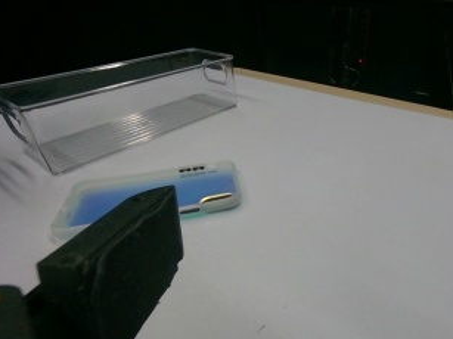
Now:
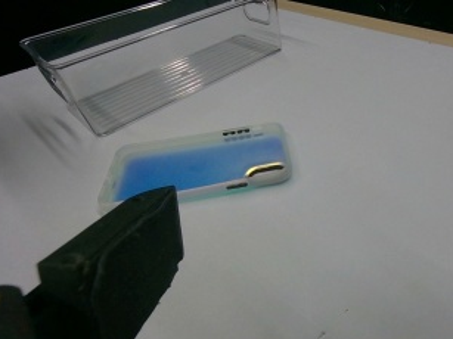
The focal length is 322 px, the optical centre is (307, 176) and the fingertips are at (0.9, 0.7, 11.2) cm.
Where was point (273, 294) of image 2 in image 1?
[220, 297]
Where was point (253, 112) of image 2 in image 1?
[207, 154]
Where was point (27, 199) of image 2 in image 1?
out of view
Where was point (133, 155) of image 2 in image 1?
[89, 189]
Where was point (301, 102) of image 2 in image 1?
[253, 146]
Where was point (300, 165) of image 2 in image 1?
[249, 195]
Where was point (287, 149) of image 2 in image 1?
[237, 182]
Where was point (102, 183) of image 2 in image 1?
[56, 213]
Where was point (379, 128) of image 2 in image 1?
[321, 166]
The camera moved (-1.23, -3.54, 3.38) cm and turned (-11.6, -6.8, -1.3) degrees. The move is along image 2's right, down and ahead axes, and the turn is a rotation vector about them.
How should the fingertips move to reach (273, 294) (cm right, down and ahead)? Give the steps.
Same point in image 1: (220, 297)
Lens distortion: small
Corrected for the turn = (220, 297) rotated by (11.6, 6.8, 1.3) degrees = (262, 224)
Disparity in y = 224 - 294 = -70 px
Pixels from centre = 224 - 176 = 48 px
Depth = (focal length * move down - pixels from centre * move ahead) / disparity = (322 * (-3.54) - 48 * 3.38) / (-70) = (-1139.88 - 162.24) / (-70) = -1302.12 / (-70) = 18.6 cm
Right of the camera = (x - centre x) * depth / focal length = (273 - 307) * 18.6 / 322 = -2.0 cm
Down from the camera = (y - centre y) * depth / focal length = (294 - 176) * 18.6 / 322 = 6.8 cm
Offset = (right, down, depth) - fingertips = (-2.0, 6.8, 18.6) - (0.9, 0.7, 11.2) = (-2.9, 6.1, 7.4) cm
If I closed now, would that point be between the fingertips? no
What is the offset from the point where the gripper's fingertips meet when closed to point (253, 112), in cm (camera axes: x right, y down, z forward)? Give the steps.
Same point in image 1: (207, 154)
Lens distortion: small
Corrected for the turn = (207, 154) rotated by (11.6, 6.8, 1.3) degrees = (246, 86)
Disparity in y = 86 - 112 = -26 px
Pixels from centre = 86 - 176 = -90 px
Depth = (focal length * move down - pixels from centre * move ahead) / disparity = (322 * (-3.54) - (-90) * 3.38) / (-26) = (-1139.88 - (-304.2)) / (-26) = -835.68 / (-26) = 32.1 cm
Right of the camera = (x - centre x) * depth / focal length = (253 - 307) * 32.1 / 322 = -5.4 cm
Down from the camera = (y - centre y) * depth / focal length = (112 - 176) * 32.1 / 322 = -6.4 cm
Offset = (right, down, depth) - fingertips = (-5.4, -6.4, 32.1) - (0.9, 0.7, 11.2) = (-6.3, -7.1, 20.9) cm
If I closed now, would that point be between the fingertips? no
